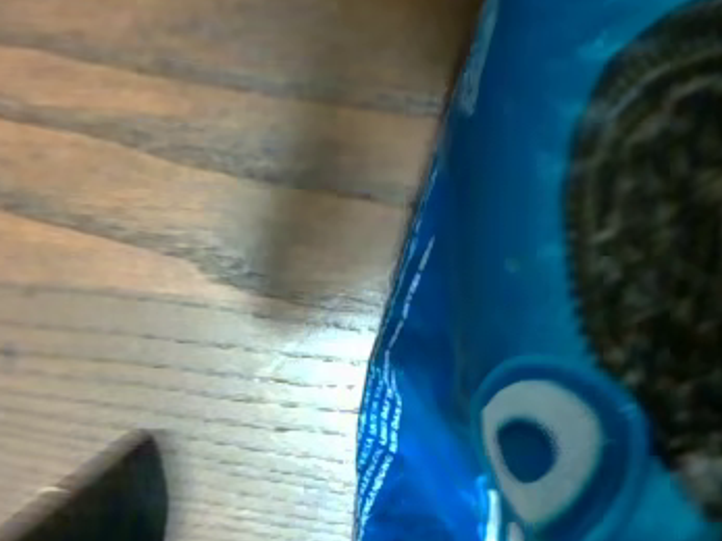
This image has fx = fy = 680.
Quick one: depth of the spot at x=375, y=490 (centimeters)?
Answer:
8.6
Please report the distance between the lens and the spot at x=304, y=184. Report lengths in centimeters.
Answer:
10.1
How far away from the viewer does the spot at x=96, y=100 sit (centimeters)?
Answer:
10.4
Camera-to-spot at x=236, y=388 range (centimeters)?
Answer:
12.3
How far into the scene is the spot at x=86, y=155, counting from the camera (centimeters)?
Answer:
10.9
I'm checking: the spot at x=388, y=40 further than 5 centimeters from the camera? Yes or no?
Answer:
Yes.
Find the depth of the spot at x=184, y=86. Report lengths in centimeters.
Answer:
9.9
